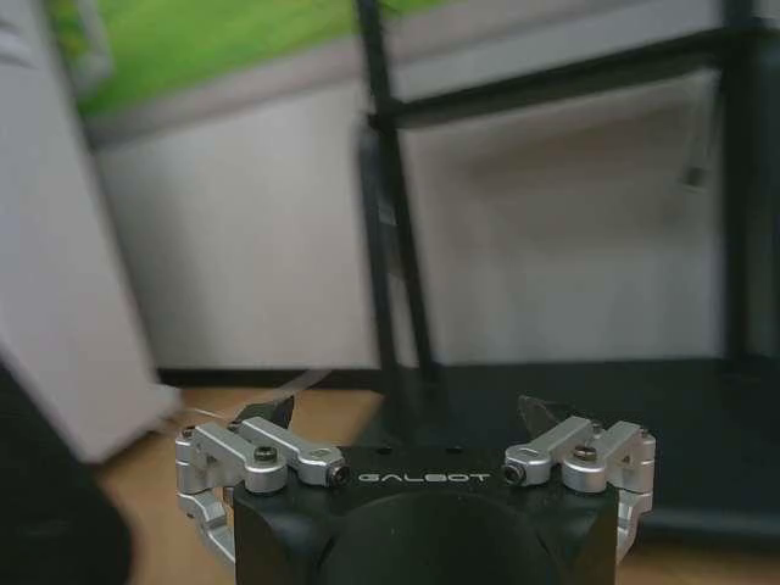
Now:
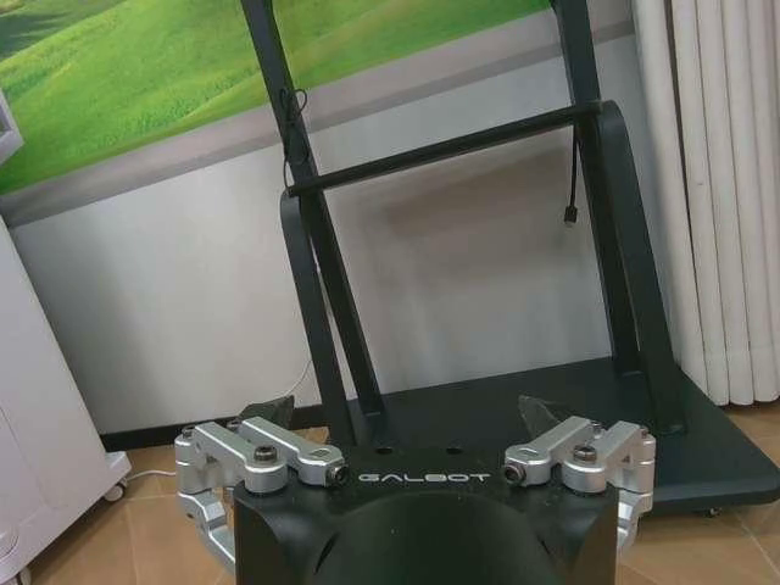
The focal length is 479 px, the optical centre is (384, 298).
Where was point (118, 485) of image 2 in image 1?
[167, 420]
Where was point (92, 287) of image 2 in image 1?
[162, 218]
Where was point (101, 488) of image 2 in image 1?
[149, 416]
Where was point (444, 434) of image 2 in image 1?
[508, 415]
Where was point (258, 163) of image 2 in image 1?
[341, 102]
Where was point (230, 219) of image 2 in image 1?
[304, 159]
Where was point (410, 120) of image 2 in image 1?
[513, 58]
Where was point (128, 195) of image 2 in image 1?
[205, 126]
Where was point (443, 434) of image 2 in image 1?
[507, 414]
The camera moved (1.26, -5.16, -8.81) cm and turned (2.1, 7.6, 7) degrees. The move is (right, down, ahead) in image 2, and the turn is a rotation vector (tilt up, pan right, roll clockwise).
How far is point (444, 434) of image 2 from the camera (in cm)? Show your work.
Same point in image 1: (508, 415)
Lens distortion: small
Corrected for the turn = (508, 415) rotated by (-2.1, -7.6, -7) degrees = (457, 418)
Disparity in y = 418 - 434 = -16 px
Pixels from centre = 418 - 298 = 120 px
Depth = (focal length * move down - pixels from centre * move ahead) / disparity = (479 * (-5.16) - 120 * (-8.81)) / (-16) = (-2471.64 - (-1057.2)) / (-16) = -1414.44 / (-16) = 88.4 cm
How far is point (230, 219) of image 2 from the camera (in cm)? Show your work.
Same point in image 1: (304, 159)
Lens distortion: small
Corrected for the turn = (304, 159) rotated by (-2.1, -7.6, -7) degrees = (222, 188)
Disparity in y = 188 - 219 = -31 px
Pixels from centre = 188 - 298 = -110 px
Depth = (focal length * move down - pixels from centre * move ahead) / disparity = (479 * (-5.16) - (-110) * (-8.81)) / (-31) = (-2471.64 - 969.1) / (-31) = -3440.74 / (-31) = 111.0 cm
